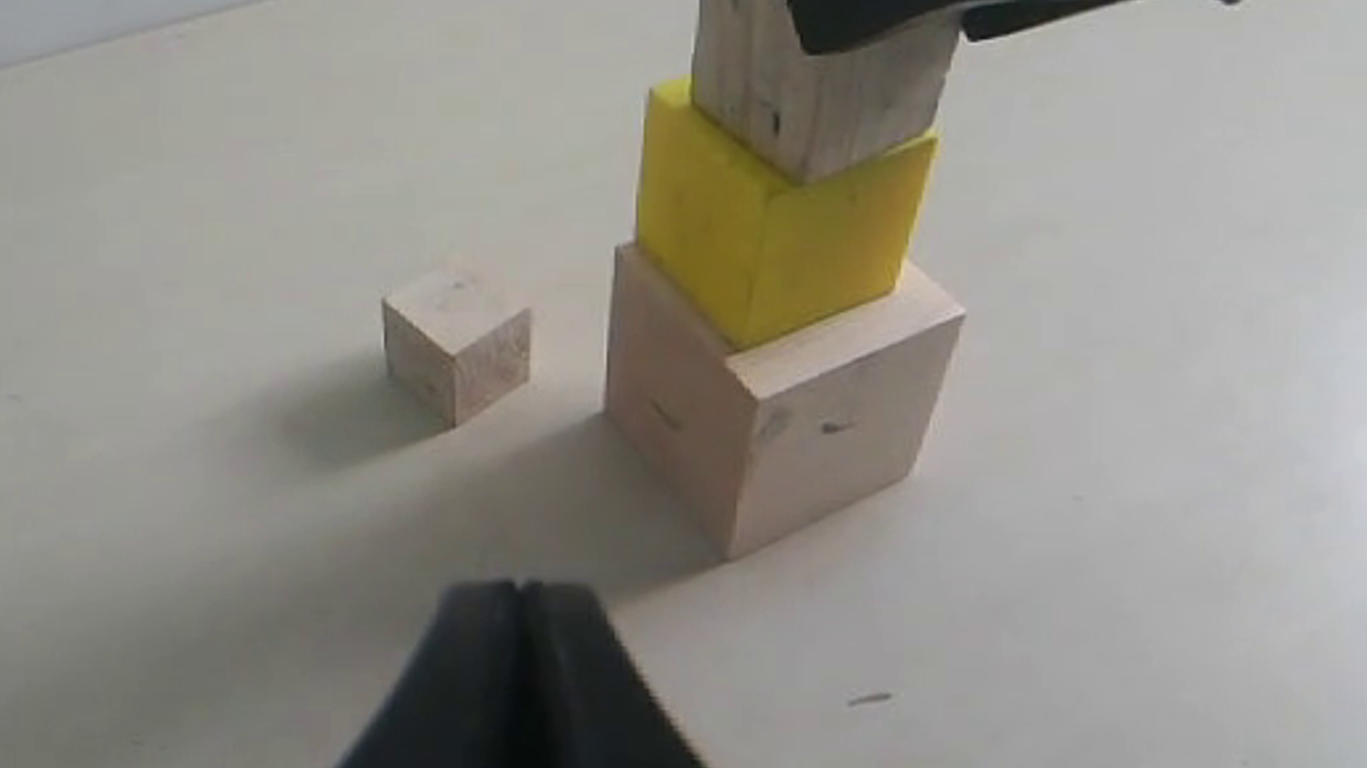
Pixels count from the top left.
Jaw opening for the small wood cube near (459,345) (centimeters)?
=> Something like 6 cm.
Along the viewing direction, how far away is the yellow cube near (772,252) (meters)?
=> Estimated at 0.37 m.
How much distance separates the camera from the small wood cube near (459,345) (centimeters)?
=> Roughly 45 cm from the viewpoint.
